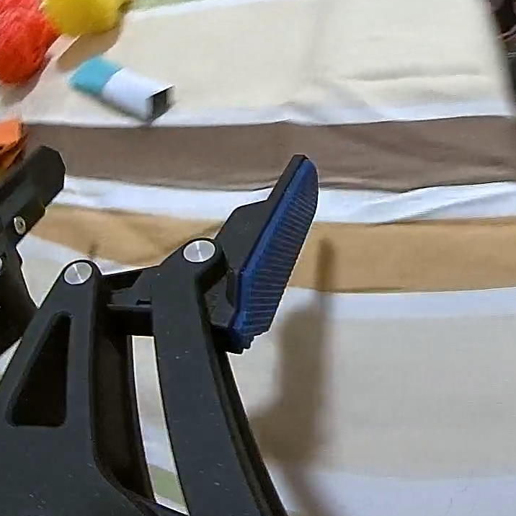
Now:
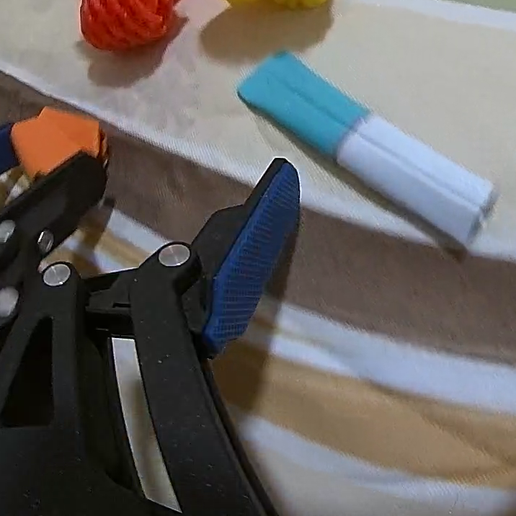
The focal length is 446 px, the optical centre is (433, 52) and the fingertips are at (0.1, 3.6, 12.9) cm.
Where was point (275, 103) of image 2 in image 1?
[82, 80]
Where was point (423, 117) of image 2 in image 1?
[150, 66]
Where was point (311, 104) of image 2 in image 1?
[97, 74]
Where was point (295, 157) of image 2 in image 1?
[88, 103]
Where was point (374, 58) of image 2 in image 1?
[136, 44]
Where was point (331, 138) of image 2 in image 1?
[99, 87]
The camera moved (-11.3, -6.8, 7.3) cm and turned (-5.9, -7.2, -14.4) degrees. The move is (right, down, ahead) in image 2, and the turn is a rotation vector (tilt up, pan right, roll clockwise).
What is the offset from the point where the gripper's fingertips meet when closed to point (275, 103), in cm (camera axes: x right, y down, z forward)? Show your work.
Match in image 1: (82, 80)
Lens distortion: too large to triangulate
Depth ≈ 13.8 cm
Right of the camera ≈ -5.1 cm
Down from the camera ≈ 1.7 cm
Offset = (right, down, depth) − fingertips = (-5.1, 1.7, 13.8) − (0.1, 3.6, 12.9) = (-5.2, -1.9, 0.9) cm
If I closed now, would that point be between the fingertips? no
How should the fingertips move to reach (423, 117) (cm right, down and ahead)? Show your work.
Match in image 1: (150, 66)
Lens distortion: too large to triangulate
Depth ≈ 14.1 cm
Right of the camera = (x − centre x) × depth / focal length = (423 − 433) × 14.1 / 446 = -0.3 cm
Down from the camera = (y − centre y) × depth / focal length = (117 − 52) × 14.1 / 446 = 2.1 cm
Offset = (right, down, depth) − fingertips = (-0.3, 2.1, 14.1) − (0.1, 3.6, 12.9) = (-0.4, -1.5, 1.2) cm
If I closed now, would that point be between the fingertips? no
